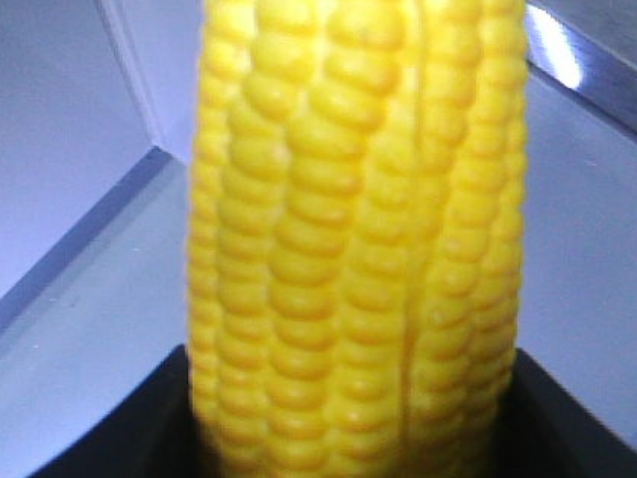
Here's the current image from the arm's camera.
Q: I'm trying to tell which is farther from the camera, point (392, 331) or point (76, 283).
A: Point (76, 283).
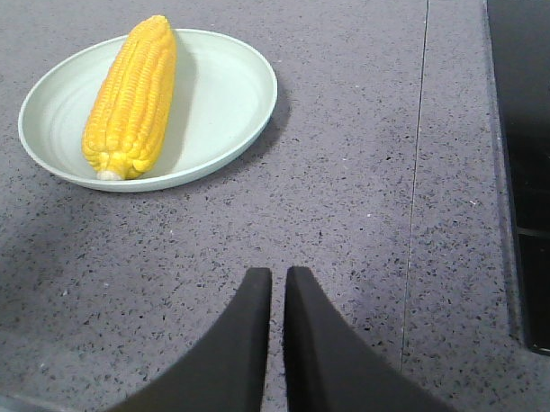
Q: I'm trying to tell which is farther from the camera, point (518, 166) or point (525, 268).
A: Point (518, 166).
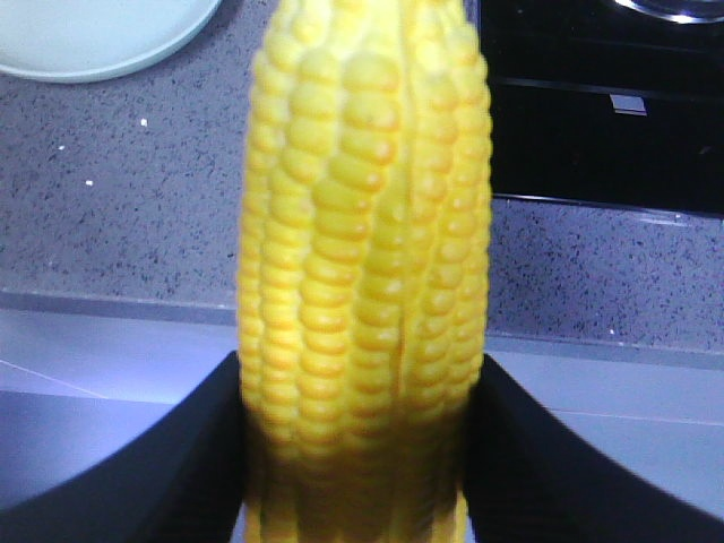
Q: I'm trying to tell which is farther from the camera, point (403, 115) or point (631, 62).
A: Point (631, 62).
